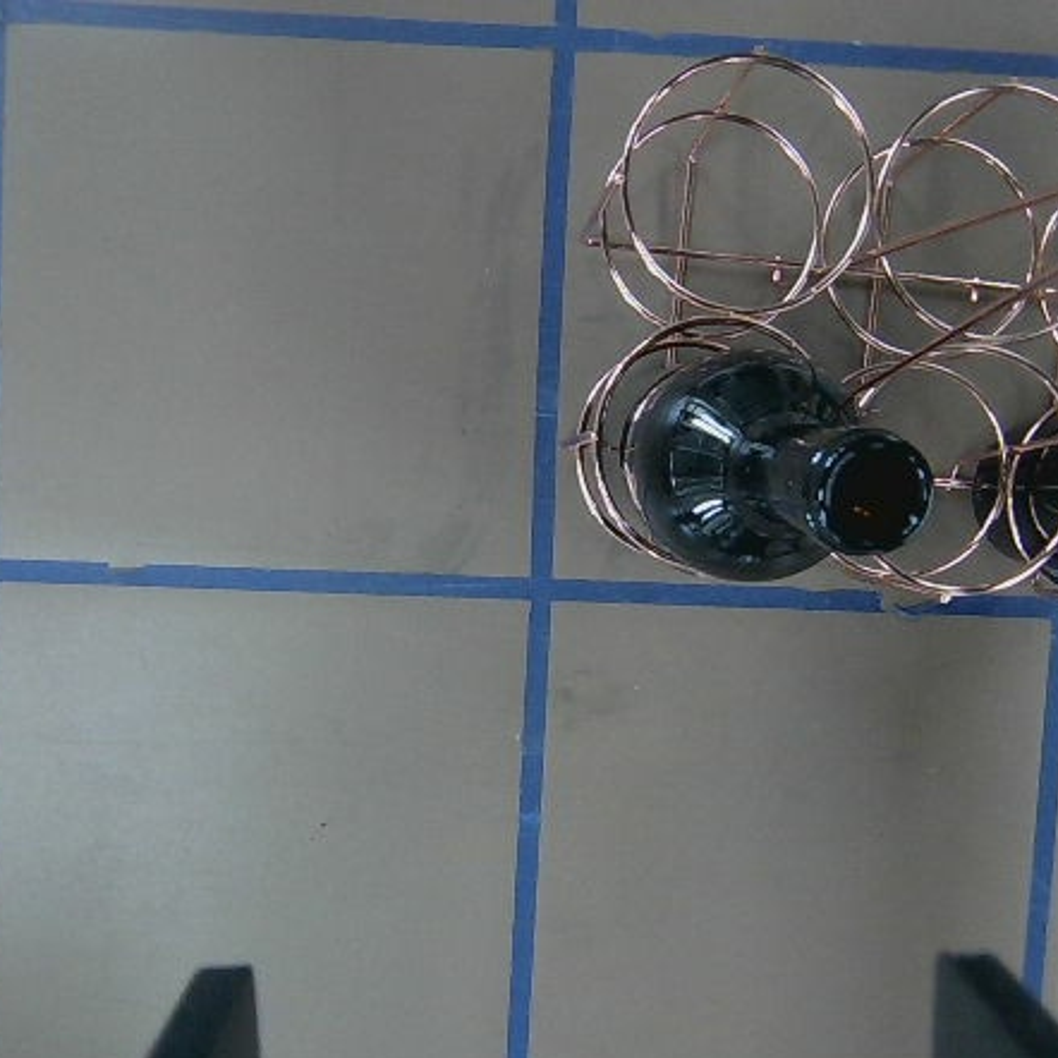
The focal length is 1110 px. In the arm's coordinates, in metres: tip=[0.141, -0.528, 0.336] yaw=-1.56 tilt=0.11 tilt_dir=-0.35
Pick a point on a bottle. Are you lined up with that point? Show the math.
Bottle: at (752, 472)
Going straight down, the gripper lands at: (506, 698)
Error right in the picture ≈ 0.063 m
Error up in the picture ≈ 0.083 m
Picture right, in the arm's axes = (cos(yaw), sin(yaw)) = (cos(-1.56), sin(-1.56)) = (0.011, -1.000)
Picture up, in the arm's axes = (-sin(yaw), cos(yaw)) = (1.000, 0.011)
Move = error right · picture right + error up · picture up = 0.063 · (0.011, -1.000) + 0.083 · (1.000, 0.011) = (0.084, -0.062) m
Goal = tip + move = (0.141, -0.528) + (0.084, -0.062) = (0.225, -0.590) m
Distance to move = √(0.084² + (-0.062)²) = 0.104 m
Lined up (within 0.02 m)? 0.104 ≥ 0.02, so no
